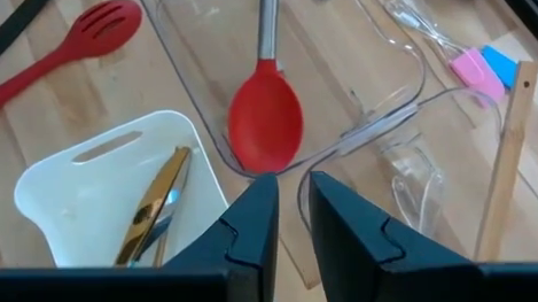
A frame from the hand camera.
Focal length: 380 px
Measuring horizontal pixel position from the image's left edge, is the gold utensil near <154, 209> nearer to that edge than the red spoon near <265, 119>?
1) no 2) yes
2

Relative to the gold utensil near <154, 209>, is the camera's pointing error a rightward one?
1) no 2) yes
2

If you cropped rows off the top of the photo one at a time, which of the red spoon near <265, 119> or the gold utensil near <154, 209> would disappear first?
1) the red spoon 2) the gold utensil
1

